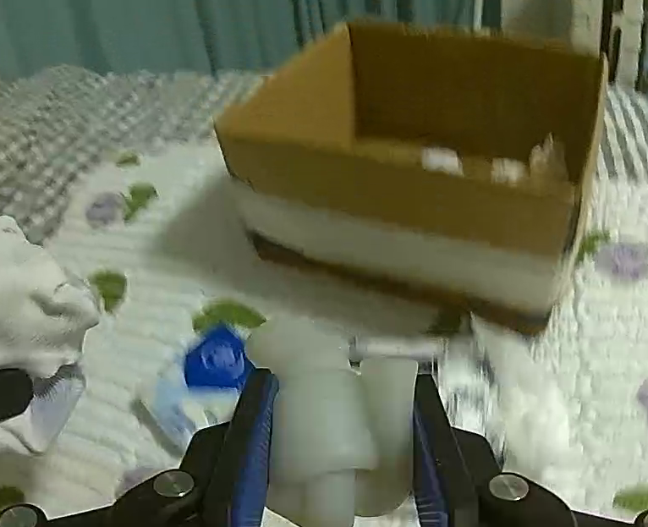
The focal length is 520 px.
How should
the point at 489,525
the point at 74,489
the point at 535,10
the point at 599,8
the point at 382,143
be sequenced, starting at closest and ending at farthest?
1. the point at 489,525
2. the point at 74,489
3. the point at 382,143
4. the point at 599,8
5. the point at 535,10

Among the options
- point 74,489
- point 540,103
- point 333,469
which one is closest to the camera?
point 333,469

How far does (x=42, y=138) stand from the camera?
0.553 meters

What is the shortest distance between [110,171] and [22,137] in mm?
185

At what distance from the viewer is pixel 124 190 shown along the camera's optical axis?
441mm

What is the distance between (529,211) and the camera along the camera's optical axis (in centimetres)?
23.5

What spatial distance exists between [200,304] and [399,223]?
0.504ft

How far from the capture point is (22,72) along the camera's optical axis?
91.4 centimetres

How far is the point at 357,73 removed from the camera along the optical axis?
0.426 m

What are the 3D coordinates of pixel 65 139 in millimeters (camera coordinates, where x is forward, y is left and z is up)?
(547, 304, 143)

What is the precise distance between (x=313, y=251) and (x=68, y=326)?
7.57 inches

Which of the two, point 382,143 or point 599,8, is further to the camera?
point 599,8

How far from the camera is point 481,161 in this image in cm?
42.6

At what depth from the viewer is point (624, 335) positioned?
28.6cm

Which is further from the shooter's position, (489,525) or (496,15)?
(496,15)

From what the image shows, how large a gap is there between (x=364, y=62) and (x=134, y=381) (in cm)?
30.9

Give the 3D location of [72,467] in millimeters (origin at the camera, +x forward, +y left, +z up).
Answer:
(269, 151, -122)

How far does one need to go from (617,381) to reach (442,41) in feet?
0.918

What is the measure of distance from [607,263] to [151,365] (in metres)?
0.317

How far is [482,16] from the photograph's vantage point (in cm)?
190.0

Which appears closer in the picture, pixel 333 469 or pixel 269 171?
pixel 333 469

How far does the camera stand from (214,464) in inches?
3.23

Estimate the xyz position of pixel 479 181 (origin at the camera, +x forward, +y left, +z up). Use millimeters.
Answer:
(237, -73, 39)
